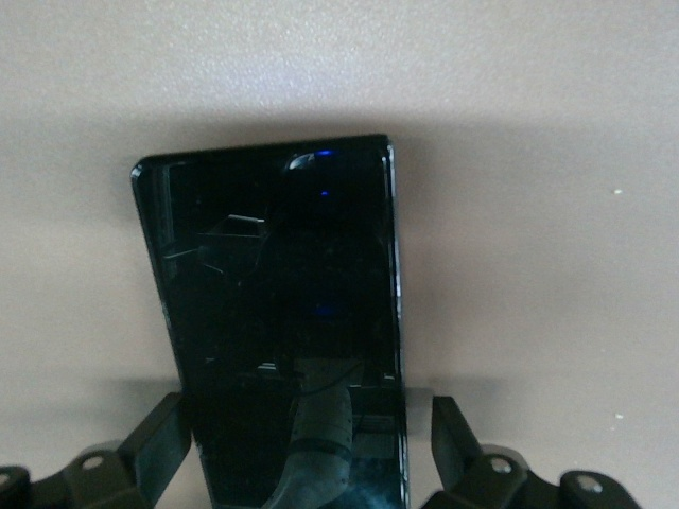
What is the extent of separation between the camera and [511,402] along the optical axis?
0.147 meters

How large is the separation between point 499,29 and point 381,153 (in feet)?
0.151

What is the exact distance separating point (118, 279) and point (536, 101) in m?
0.136

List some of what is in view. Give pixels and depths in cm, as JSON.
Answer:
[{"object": "phone", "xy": [276, 308], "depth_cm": 11.9}]

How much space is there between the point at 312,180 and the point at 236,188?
0.80 inches

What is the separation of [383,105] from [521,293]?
74 mm

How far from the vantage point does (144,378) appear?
141 mm

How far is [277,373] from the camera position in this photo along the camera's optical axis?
0.125m

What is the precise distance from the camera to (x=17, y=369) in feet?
0.458

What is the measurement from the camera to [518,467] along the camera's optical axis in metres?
0.103

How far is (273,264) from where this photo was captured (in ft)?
0.375

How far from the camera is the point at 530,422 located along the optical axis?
0.150 m

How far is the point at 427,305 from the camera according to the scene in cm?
13.4

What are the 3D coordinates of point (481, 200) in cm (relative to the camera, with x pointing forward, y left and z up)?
(12.3, -4.2, 1.7)

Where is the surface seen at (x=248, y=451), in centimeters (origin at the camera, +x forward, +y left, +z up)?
(13.5, 3.1, -6.5)

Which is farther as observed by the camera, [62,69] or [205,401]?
[205,401]

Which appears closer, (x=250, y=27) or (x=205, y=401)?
(x=250, y=27)

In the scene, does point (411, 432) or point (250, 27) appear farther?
point (411, 432)
